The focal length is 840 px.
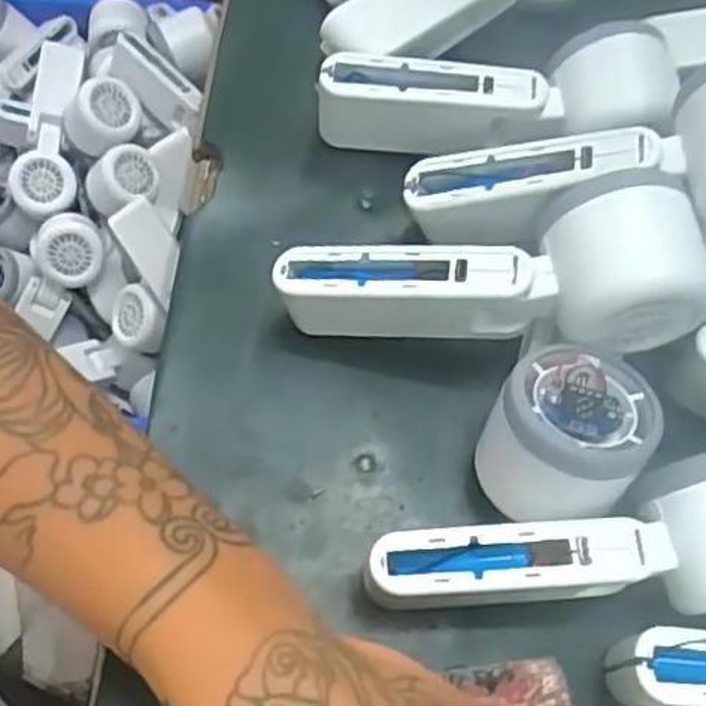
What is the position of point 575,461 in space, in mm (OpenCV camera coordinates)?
(77, 38, 292)

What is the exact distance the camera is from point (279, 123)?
0.431 metres

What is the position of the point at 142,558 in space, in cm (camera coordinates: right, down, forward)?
(-6.1, 6.0, 23.6)

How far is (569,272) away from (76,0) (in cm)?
72.9

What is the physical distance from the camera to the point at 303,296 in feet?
1.106

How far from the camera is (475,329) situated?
1.139 ft

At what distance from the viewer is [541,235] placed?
1.107ft

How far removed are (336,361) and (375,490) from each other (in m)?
0.061

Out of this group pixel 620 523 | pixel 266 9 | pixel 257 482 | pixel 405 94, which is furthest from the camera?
pixel 266 9

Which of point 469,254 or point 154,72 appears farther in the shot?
point 154,72

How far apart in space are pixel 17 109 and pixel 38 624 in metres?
0.522

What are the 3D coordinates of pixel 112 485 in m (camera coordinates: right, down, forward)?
(-0.074, 0.041, 0.251)

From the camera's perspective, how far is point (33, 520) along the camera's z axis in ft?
0.808

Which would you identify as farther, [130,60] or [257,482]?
[130,60]

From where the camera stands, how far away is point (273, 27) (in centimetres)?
43.9

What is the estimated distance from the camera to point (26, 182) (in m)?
0.738

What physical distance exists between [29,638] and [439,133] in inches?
14.04

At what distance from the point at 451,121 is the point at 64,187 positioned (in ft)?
1.494

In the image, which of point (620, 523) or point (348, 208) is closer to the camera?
point (620, 523)

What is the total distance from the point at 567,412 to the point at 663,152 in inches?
4.37

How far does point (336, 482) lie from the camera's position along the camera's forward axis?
0.344 metres

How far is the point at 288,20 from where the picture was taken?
0.441 meters

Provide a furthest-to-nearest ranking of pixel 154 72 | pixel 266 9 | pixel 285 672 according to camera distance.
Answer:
1. pixel 154 72
2. pixel 266 9
3. pixel 285 672
